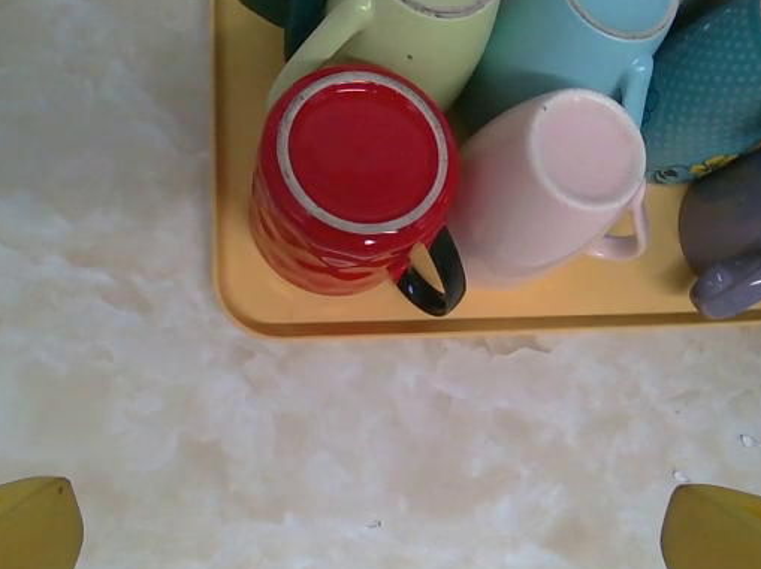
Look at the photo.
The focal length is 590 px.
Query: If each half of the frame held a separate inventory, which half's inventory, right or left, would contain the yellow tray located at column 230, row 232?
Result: Left.
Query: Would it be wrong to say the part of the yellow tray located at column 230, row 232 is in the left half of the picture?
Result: No.
